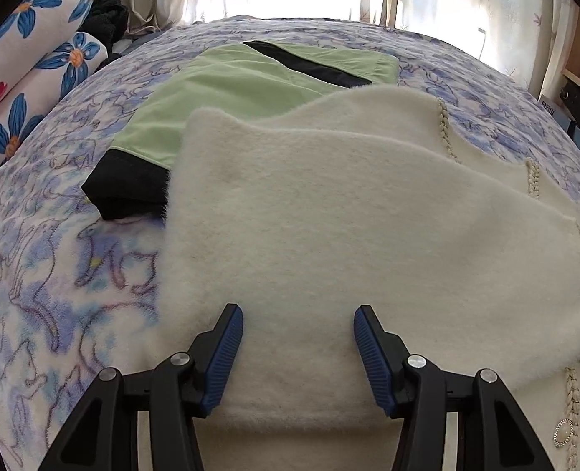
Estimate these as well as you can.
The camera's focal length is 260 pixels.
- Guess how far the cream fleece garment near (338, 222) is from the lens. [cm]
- About 14.0 cm from the camera.
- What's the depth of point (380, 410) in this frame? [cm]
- Close to 9.2 cm.
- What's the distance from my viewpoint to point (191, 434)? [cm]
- The camera is 4.7 cm from point (191, 434).
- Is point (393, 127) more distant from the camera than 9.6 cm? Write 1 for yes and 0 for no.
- 1
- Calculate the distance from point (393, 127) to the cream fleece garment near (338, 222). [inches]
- 4.2 in or so.
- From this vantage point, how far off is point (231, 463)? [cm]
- Its depth is about 7.9 cm.
